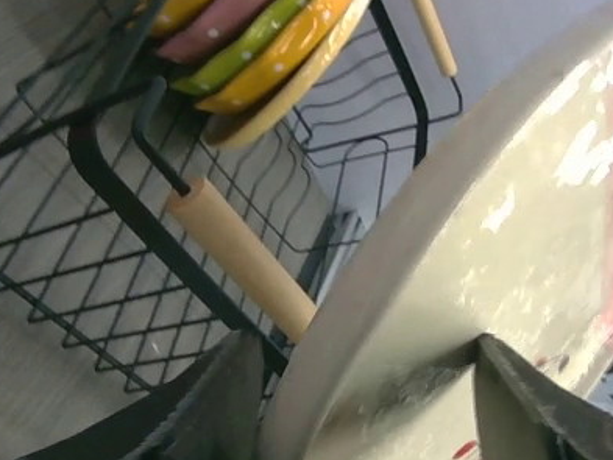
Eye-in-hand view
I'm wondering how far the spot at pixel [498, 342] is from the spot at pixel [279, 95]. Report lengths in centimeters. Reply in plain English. approx 34.5 centimetres
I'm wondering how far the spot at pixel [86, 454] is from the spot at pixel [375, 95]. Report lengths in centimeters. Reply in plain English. approx 67.5 centimetres
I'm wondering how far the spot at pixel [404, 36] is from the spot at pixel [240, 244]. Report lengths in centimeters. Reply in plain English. approx 50.0 centimetres
